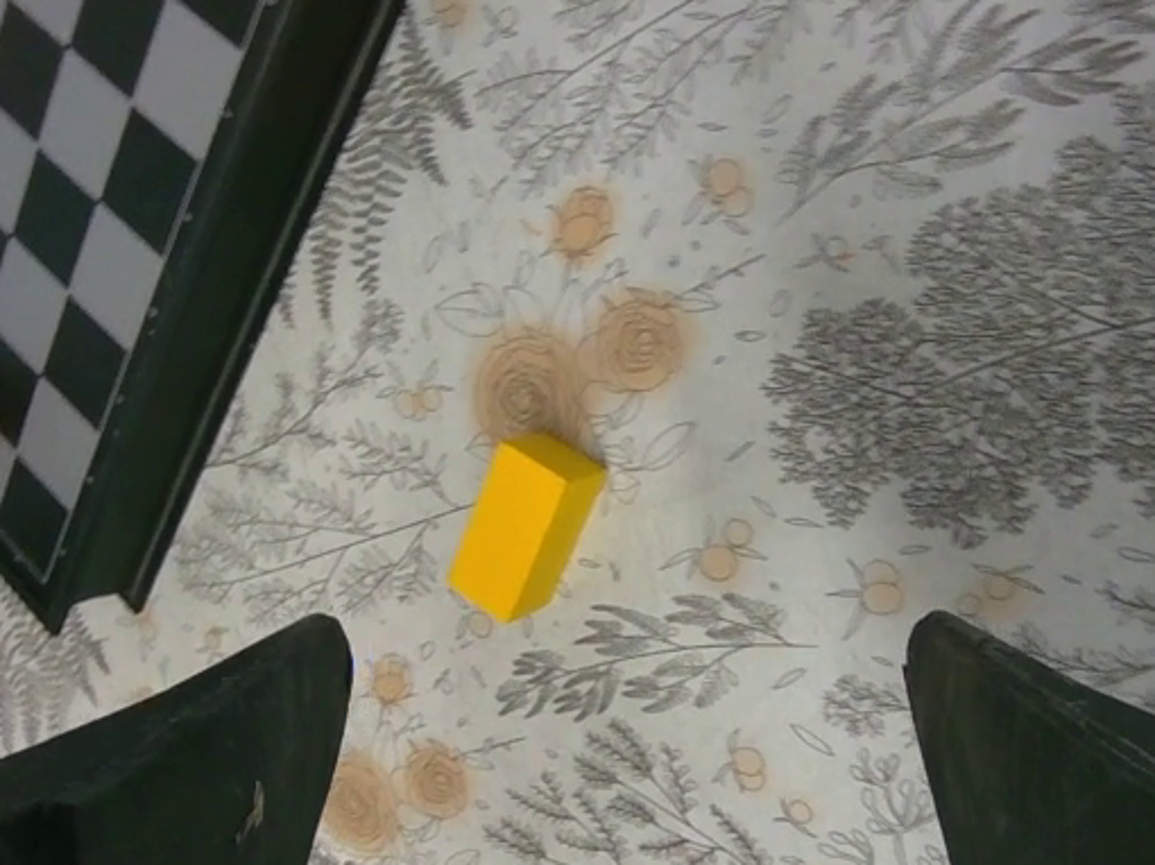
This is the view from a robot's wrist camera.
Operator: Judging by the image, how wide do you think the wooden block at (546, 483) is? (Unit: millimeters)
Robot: 31mm
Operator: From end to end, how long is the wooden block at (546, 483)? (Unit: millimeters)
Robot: 55mm
